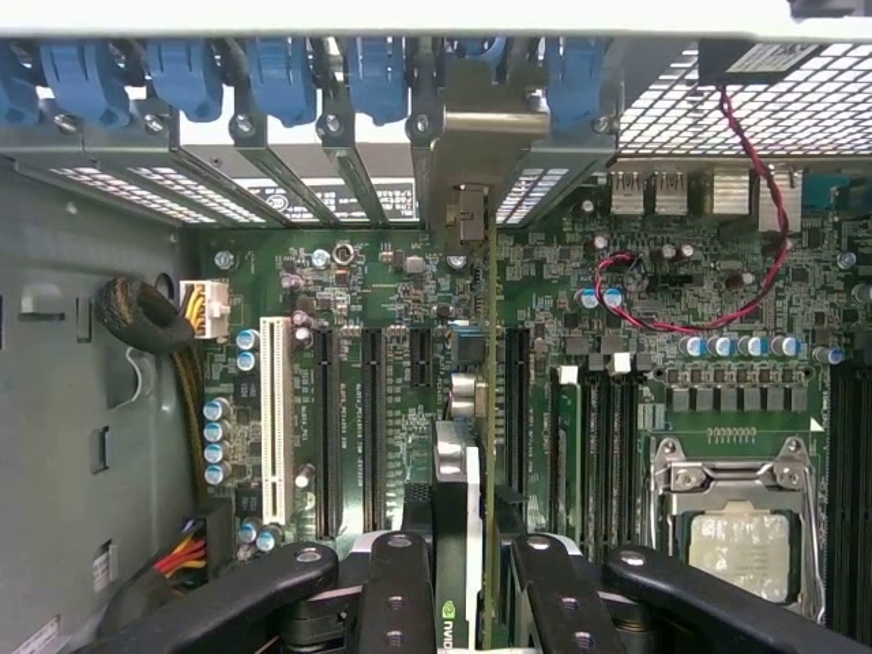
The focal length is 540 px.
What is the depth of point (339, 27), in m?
0.08
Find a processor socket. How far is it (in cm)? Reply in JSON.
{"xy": [735, 525], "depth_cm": 22.9}
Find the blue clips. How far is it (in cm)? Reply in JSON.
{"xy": [279, 74], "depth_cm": 10.7}
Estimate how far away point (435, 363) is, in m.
0.23
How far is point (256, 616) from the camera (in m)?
0.08
